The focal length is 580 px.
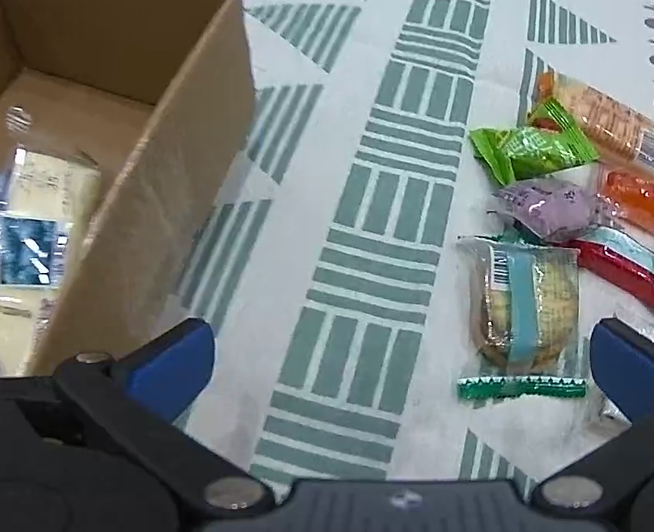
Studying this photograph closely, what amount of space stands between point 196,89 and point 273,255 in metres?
0.09

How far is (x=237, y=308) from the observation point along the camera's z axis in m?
0.25

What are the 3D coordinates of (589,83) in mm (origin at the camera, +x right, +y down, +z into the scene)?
(171, -118, 337)

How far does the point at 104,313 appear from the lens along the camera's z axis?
173 mm

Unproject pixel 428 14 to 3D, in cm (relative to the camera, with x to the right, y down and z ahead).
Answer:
(6.7, -16.9, 35.8)

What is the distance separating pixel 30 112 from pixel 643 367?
1.002 ft

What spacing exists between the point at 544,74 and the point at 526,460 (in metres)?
0.23

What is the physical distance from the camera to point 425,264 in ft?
0.88

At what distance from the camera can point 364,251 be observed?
10.73 inches

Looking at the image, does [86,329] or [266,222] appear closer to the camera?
[86,329]

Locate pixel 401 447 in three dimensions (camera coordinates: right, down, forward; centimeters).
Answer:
(2.9, 7.6, 23.2)

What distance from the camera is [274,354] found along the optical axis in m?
0.25

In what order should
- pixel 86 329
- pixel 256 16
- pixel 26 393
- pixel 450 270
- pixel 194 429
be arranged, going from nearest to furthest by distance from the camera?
pixel 26 393 < pixel 86 329 < pixel 194 429 < pixel 450 270 < pixel 256 16

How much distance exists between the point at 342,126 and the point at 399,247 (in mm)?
79

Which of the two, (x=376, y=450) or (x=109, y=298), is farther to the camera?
(x=376, y=450)

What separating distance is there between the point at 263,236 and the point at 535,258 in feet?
0.42

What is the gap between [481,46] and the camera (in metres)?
0.34

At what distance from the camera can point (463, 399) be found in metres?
0.24

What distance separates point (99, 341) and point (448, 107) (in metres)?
0.23

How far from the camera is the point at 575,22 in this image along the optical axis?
368 millimetres

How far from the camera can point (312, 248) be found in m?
0.27

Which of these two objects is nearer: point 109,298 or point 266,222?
point 109,298

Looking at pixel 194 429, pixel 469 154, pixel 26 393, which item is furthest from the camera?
pixel 469 154
